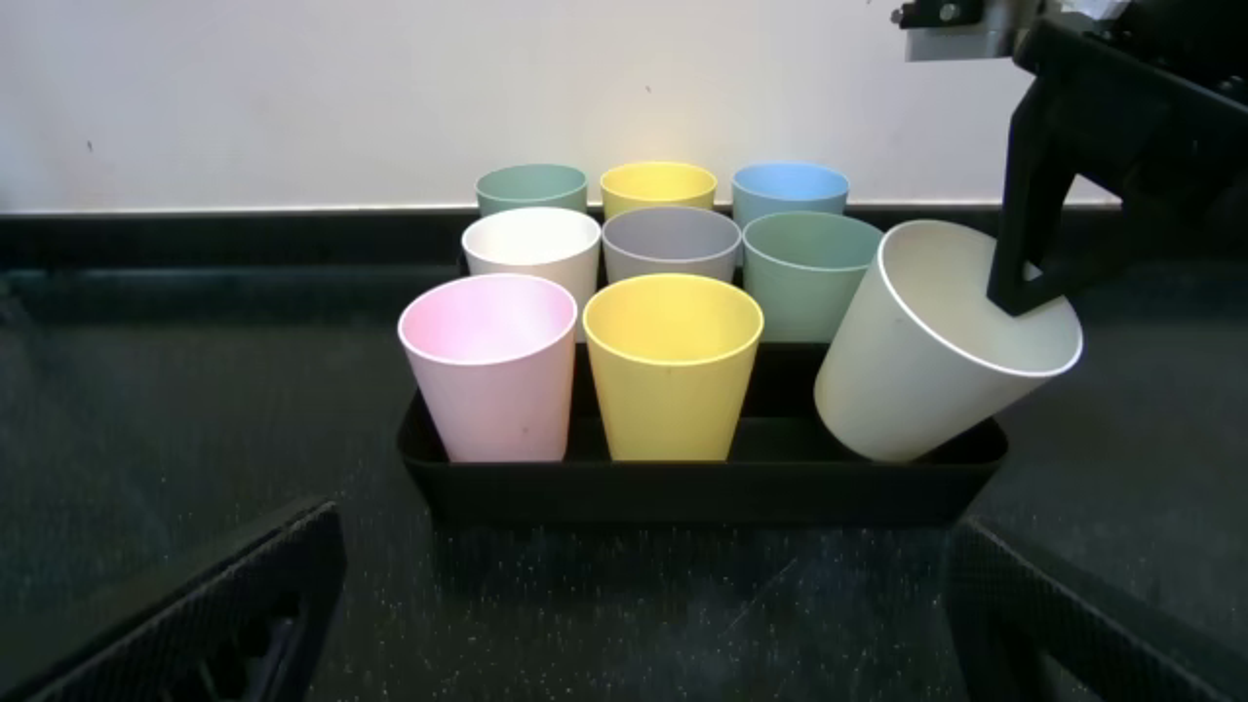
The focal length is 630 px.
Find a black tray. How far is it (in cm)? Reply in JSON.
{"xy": [790, 478], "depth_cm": 25.9}
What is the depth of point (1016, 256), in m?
0.223
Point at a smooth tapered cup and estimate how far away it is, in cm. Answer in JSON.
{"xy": [933, 359], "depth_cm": 22.3}
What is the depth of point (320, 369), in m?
0.395
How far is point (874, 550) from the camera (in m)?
0.272
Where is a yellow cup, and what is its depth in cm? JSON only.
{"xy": [673, 324], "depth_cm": 30.1}
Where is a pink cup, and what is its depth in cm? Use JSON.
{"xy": [488, 324], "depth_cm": 29.9}
